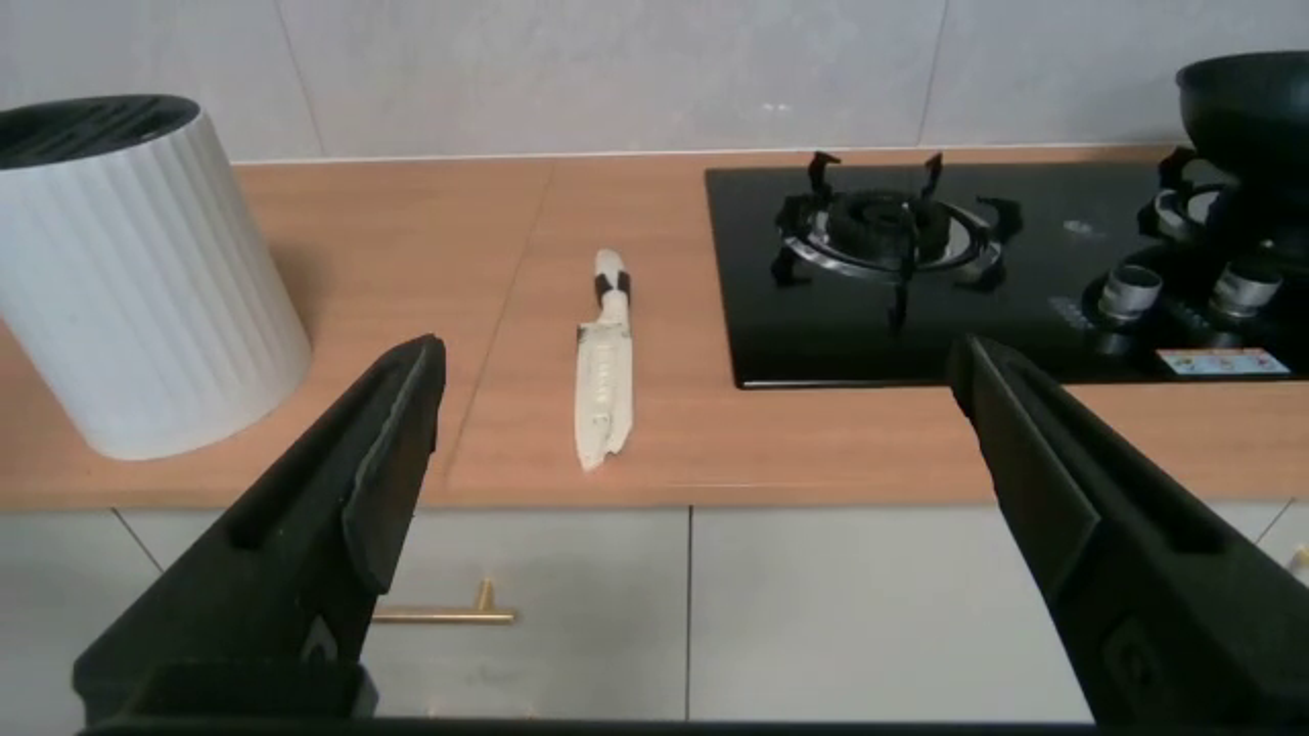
The real width of the knife is roughly 1.5 in.
Seen from the camera, the knife lies at a depth of 18.2 in.
Relative to the camera, the holder sits at a depth of 15.2 in.
